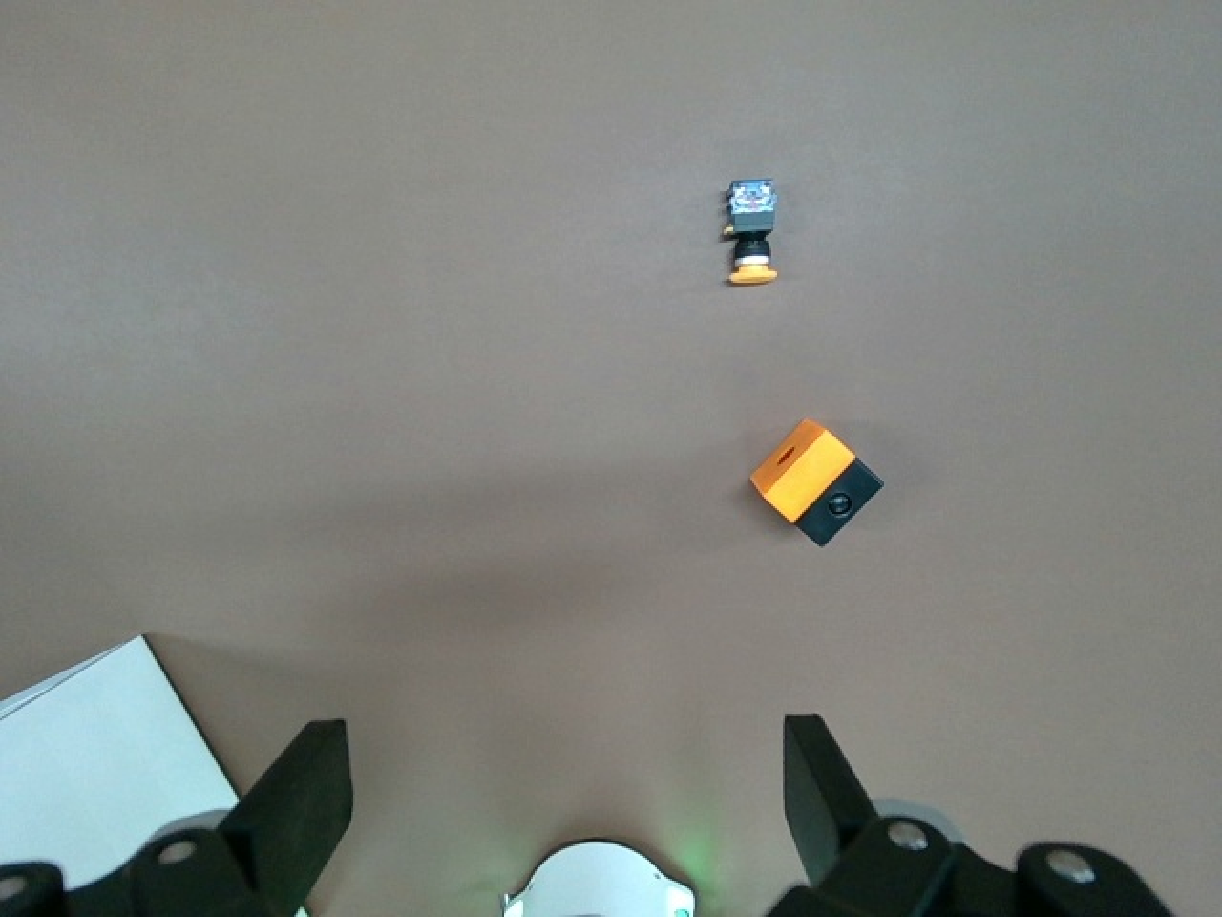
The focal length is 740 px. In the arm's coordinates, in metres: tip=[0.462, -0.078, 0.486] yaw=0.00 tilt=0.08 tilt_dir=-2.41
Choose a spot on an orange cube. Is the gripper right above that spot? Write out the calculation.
Orange cube: at (818, 480)
Where the gripper would land: (629, 436)
Gap right in the image ~ 0.148 m
Gap up in the image ~ -0.026 m
Image right, in the arm's axes = (cos(yaw), sin(yaw)) = (cos(0.00), sin(0.00)) = (1.000, 0.000)
Image up, in the arm's axes = (-sin(yaw), cos(yaw)) = (0.000, 1.000)
Move = gap right * image right + gap up * image up = 0.148 * (1.000, 0.000) + (-0.026) * (0.000, 1.000) = (0.148, -0.026) m
Target = tip + move = (0.462, -0.078) + (0.148, -0.026) = (0.610, -0.104) m
Length of the move = sqrt(0.148**2 + (-0.026)**2) = 0.150 m
Lined up (within 0.02 m)? 0.150 >= 0.02, so no
